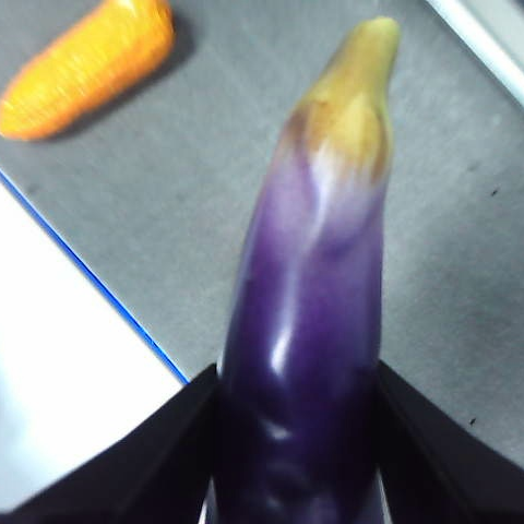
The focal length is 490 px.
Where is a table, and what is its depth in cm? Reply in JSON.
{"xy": [459, 274], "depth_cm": 35.7}
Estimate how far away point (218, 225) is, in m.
0.35
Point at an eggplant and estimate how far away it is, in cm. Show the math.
Location: (311, 329)
Edges: (240, 267), (381, 274)
Size in pixels = sqrt((381 - 240)^2 + (274 - 267)^2) = 141 px
True size ≈ 2.7 cm
Depth = focal length * true size / size in pixels = 490 * 2.7 / 141 = 9.4 cm
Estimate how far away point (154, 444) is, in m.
0.08
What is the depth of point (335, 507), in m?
0.09
